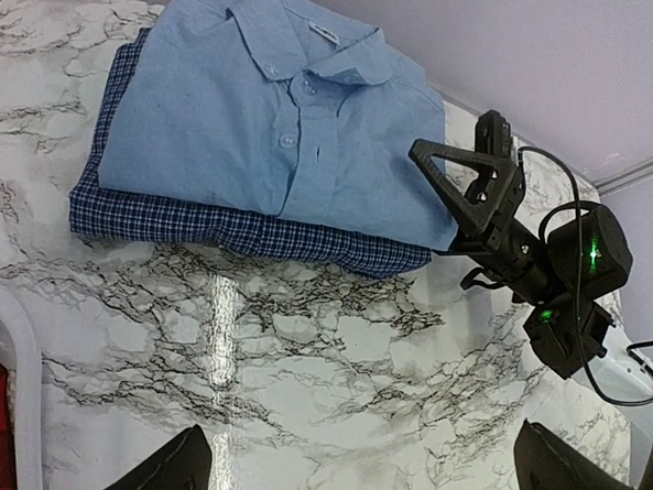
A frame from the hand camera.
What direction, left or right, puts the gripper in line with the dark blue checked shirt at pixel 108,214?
left
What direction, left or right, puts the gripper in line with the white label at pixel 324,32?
left
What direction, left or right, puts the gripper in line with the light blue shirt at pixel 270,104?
left
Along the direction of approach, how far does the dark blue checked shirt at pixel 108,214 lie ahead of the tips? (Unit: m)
0.134 m
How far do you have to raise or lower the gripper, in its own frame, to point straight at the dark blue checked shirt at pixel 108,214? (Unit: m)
up by 0.029 m
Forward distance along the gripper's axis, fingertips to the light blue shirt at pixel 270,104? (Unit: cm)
18.7 cm
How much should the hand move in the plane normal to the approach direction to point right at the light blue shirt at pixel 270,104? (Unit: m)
left by 0.061 m and up by 0.086 m
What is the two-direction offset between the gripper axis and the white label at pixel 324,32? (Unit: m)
left by 0.031 m and up by 0.148 m
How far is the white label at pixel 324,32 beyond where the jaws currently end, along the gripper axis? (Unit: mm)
267 mm
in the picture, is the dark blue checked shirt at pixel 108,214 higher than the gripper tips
yes
